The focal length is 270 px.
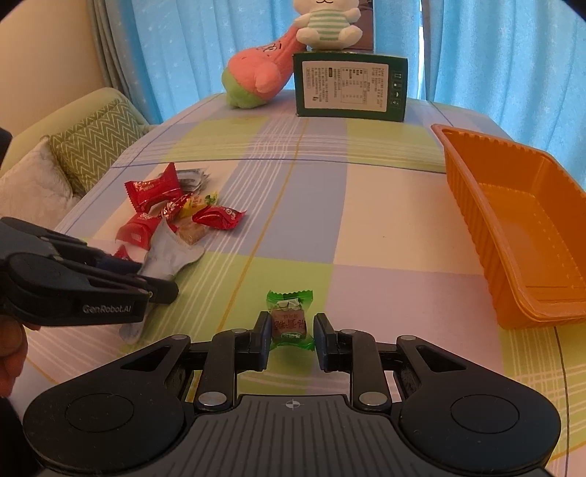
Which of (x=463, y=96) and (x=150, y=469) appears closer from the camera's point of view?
(x=150, y=469)

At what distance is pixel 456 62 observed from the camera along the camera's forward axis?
52.1 cm

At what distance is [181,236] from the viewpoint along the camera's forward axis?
0.830 ft

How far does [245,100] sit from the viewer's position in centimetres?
50.8

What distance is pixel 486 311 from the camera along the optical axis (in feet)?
0.588

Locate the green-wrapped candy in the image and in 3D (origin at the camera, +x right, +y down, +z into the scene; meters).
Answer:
[290,323], at (0.000, 0.036, 0.141)

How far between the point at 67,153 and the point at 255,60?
0.881 metres

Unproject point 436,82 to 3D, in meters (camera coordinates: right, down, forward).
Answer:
(0.392, -0.465, 0.562)

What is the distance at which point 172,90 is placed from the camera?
1035 millimetres

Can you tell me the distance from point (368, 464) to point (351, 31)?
526 millimetres

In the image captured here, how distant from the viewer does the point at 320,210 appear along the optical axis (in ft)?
0.909

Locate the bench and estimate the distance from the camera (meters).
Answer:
(385,228), 0.254 meters

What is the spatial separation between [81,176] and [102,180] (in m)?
0.715

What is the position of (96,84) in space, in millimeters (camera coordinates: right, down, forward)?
(-1097, -953, 1028)

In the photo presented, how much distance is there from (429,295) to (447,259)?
4.7cm

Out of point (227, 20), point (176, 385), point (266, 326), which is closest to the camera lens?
point (176, 385)

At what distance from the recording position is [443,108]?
524mm

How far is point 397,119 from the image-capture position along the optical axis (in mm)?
435

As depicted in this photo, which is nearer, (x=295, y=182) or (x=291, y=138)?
(x=295, y=182)
